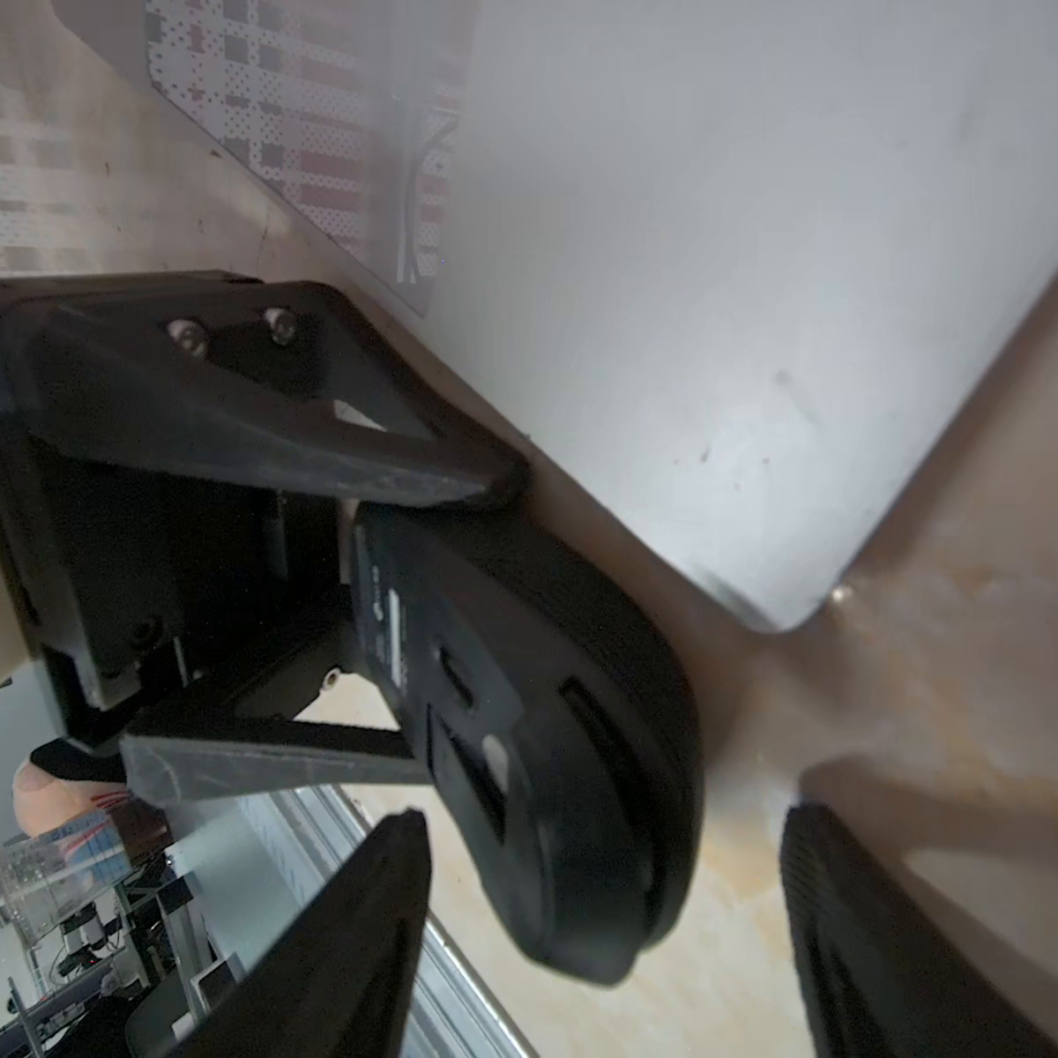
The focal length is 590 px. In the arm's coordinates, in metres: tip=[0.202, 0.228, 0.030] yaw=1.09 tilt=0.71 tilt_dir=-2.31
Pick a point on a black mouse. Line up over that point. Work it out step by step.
Black mouse: at (569, 697)
Going straight down, the gripper lands at: (601, 859)
Error right in the picture ≈ -0.001 m
Error up in the picture ≈ 0.031 m
Picture right, in the arm's axes = (cos(yaw), sin(yaw)) = (cos(1.09), sin(1.09)) = (0.462, 0.887)
Picture up, in the arm's axes = (-sin(yaw), cos(yaw)) = (-0.887, 0.462)
Move = error right × picture right + error up × picture up = -0.001 × (0.462, 0.887) + 0.031 × (-0.887, 0.462) = (-0.028, 0.013) m
New position = tip + move = (0.202, 0.228) + (-0.028, 0.013) = (0.174, 0.241) m
Distance to move = √((-0.028)² + 0.013²) = 0.031 m
Lined up before moving (within 0.02 m)? 0.031 ≥ 0.02, so no
